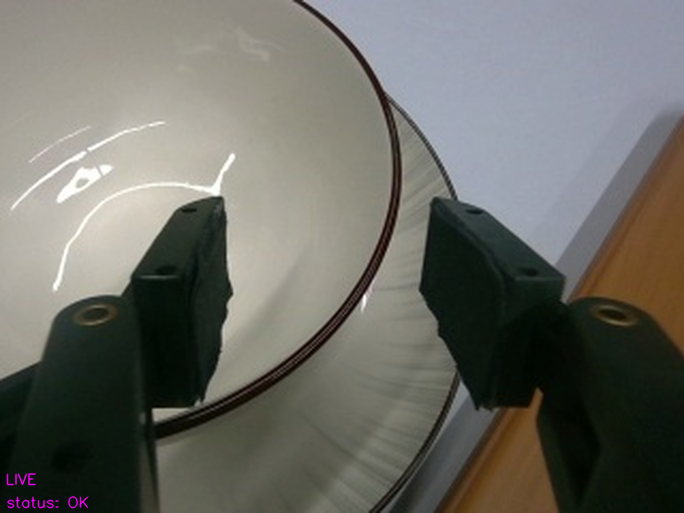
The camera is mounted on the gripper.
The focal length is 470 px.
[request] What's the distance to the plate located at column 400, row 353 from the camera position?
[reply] 134 mm
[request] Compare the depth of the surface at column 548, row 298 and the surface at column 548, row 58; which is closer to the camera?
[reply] the surface at column 548, row 298
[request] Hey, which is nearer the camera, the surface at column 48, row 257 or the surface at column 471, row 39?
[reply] the surface at column 48, row 257
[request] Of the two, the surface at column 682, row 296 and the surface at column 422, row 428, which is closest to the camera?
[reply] the surface at column 422, row 428
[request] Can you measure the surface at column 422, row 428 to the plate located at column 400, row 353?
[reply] 23 mm
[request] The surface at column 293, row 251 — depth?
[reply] 152 mm
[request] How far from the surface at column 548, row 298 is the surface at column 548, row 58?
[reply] 203 mm
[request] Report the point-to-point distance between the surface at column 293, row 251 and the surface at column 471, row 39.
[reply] 155 mm
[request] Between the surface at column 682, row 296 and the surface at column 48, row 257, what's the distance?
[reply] 223 mm
